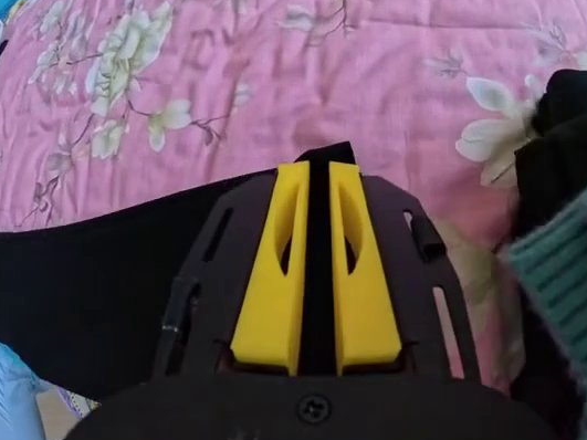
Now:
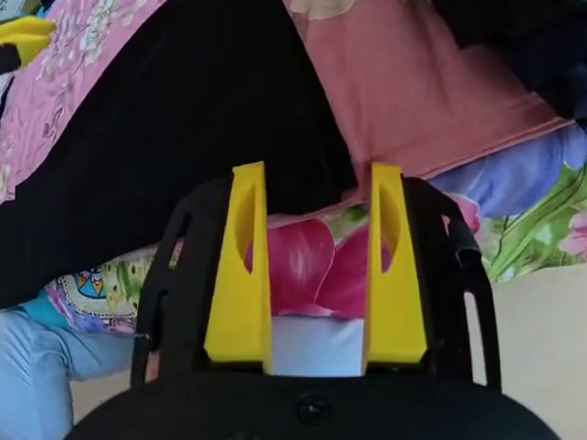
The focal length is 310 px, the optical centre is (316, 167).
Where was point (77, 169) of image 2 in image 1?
[94, 323]
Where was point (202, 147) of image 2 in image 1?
hidden
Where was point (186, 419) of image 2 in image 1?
on the gripper
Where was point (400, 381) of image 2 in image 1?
on the gripper
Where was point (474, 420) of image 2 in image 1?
on the gripper
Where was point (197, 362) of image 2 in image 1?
on the gripper
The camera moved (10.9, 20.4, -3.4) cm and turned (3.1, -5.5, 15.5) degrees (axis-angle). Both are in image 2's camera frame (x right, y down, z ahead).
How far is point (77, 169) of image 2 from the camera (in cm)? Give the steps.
Match in image 1: (94, 323)
Lens distortion: too large to triangulate
Depth by eye ≈ 26.7 cm
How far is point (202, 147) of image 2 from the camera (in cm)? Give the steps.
Match in image 1: hidden, so can't triangulate
Depth by eye ≈ 20.8 cm
